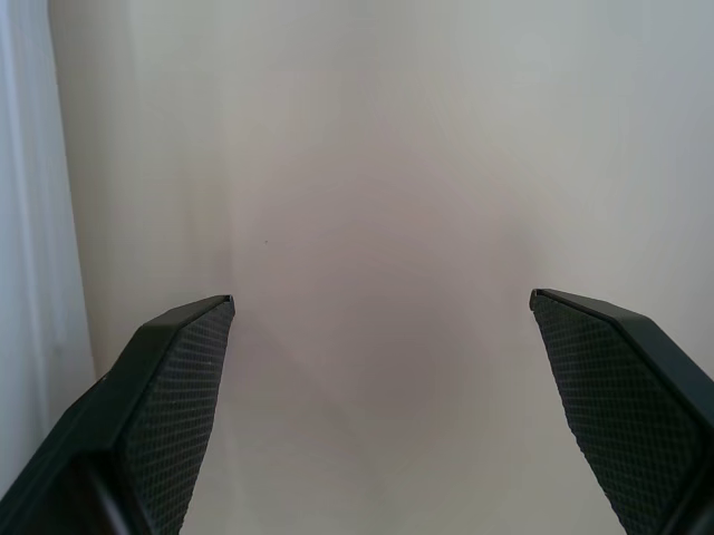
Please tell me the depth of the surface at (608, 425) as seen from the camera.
2.9 in
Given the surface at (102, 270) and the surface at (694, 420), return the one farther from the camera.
The surface at (102, 270)
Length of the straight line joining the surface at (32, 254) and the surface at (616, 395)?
4.1 in
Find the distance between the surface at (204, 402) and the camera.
3.2 in
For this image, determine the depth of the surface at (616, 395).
2.8 in
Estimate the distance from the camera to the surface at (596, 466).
3.1 in
